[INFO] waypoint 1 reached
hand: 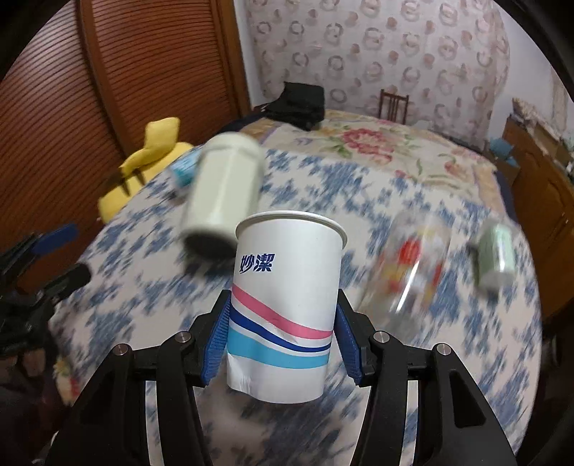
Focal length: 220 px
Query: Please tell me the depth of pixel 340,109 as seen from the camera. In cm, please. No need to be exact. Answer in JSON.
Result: {"result_cm": 172}
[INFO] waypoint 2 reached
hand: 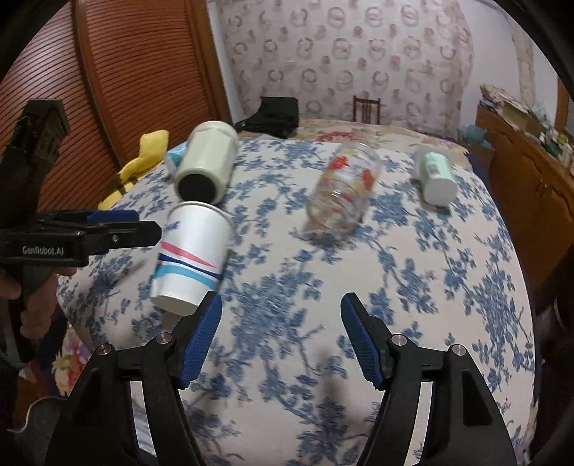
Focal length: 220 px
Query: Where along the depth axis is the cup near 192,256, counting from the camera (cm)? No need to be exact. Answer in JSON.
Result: {"result_cm": 16}
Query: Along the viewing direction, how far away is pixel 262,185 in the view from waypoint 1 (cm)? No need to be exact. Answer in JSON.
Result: {"result_cm": 31}
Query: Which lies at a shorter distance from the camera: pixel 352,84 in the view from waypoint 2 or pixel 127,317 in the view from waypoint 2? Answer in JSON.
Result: {"result": "pixel 127,317 in the view from waypoint 2"}
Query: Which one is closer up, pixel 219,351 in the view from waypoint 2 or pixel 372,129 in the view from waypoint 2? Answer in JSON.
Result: {"result": "pixel 219,351 in the view from waypoint 2"}
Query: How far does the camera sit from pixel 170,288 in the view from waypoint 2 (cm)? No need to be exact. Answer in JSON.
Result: {"result_cm": 14}
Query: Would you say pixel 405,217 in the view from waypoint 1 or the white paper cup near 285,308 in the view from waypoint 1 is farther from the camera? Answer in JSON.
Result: {"result": "pixel 405,217 in the view from waypoint 1"}
